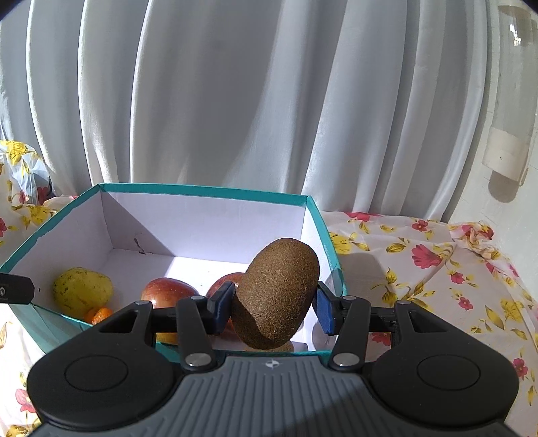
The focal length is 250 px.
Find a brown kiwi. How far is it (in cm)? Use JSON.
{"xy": [275, 291], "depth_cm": 11.5}
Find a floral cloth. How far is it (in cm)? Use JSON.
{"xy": [449, 269], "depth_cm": 36.5}
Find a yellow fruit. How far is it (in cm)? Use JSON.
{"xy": [79, 290], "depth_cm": 19.3}
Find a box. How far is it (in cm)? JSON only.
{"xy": [137, 234], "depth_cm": 32.0}
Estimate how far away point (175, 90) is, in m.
0.36
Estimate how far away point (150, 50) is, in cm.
29.7
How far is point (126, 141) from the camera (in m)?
0.41
